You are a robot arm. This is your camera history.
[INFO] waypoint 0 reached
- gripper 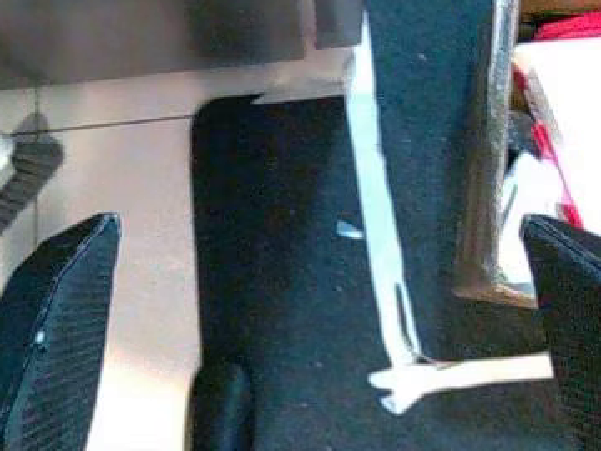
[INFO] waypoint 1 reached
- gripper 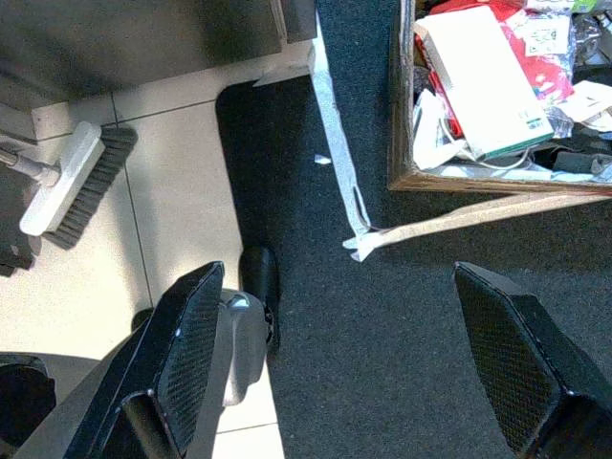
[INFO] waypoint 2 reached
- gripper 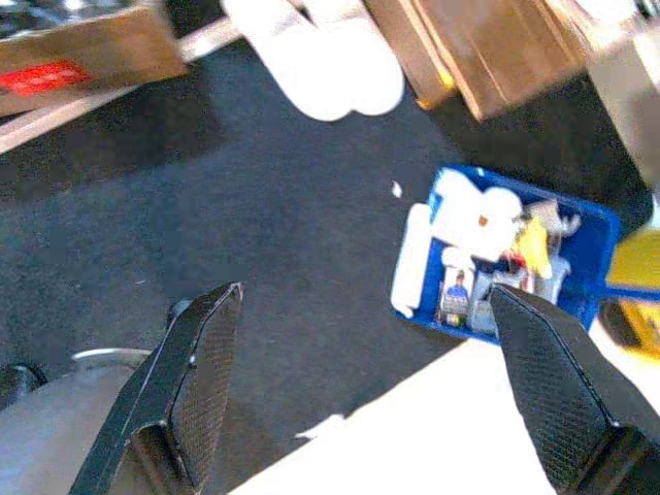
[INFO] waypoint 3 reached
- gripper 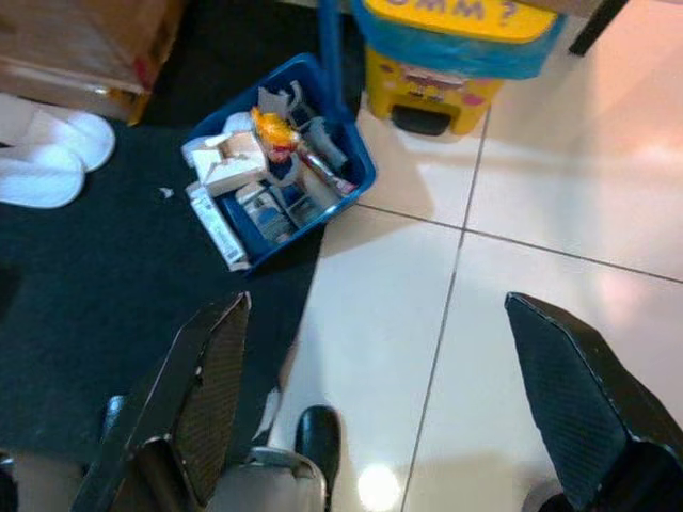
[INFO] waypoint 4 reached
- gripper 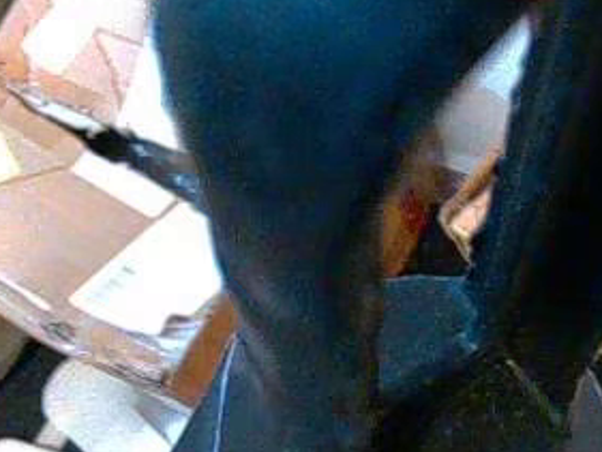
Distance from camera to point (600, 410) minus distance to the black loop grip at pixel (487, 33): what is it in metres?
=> 0.035 m
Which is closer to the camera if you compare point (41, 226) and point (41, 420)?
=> Point (41, 226)
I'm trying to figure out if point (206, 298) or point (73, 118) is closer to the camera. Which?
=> Point (206, 298)
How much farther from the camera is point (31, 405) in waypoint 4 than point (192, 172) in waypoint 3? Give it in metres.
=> 0.252 m
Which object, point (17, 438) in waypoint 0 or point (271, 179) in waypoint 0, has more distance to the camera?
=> Point (271, 179) in waypoint 0
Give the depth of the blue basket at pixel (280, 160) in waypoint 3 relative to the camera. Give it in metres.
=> 0.732 m
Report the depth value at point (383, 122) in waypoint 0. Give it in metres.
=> 0.731 m
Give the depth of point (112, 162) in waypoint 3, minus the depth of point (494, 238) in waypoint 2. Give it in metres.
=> 0.107 m
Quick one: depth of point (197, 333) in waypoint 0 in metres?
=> 0.717 m
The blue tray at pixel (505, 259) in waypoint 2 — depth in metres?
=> 0.709 m
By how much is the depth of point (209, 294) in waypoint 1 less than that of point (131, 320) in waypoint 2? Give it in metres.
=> 0.542 m
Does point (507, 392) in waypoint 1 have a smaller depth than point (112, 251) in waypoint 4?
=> Yes
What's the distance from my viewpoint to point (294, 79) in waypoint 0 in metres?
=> 0.743 m
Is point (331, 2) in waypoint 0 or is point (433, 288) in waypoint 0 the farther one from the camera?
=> Point (433, 288) in waypoint 0
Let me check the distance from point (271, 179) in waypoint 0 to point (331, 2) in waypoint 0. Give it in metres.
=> 0.204 m
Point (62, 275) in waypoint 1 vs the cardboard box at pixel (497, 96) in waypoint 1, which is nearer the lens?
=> The cardboard box at pixel (497, 96) in waypoint 1
